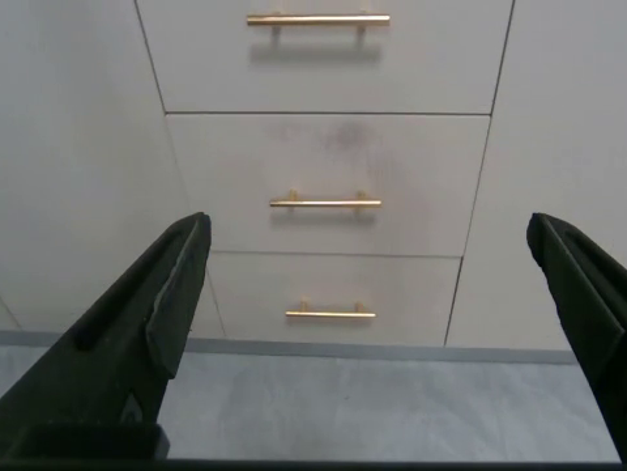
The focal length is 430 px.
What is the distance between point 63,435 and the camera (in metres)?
0.063

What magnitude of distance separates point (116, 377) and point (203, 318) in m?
0.749

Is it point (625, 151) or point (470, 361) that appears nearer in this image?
point (625, 151)

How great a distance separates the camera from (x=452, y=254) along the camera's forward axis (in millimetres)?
651

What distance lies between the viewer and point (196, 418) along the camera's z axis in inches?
31.50

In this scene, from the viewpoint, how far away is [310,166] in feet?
1.897

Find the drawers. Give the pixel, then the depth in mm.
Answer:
[329,170], 580 mm

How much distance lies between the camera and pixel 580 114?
0.497 metres

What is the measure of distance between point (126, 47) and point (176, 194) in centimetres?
20.1

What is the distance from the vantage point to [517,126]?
51.5cm

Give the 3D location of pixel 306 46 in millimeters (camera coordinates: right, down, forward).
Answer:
(-7, -213, 481)

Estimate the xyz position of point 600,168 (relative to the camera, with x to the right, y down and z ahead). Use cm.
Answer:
(38.0, -8.9, 53.8)

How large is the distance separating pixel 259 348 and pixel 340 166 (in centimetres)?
47.9

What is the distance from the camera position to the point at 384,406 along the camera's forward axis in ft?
2.527

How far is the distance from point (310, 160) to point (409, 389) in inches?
18.91

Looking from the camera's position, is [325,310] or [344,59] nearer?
[344,59]

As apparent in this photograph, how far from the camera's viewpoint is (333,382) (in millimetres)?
816
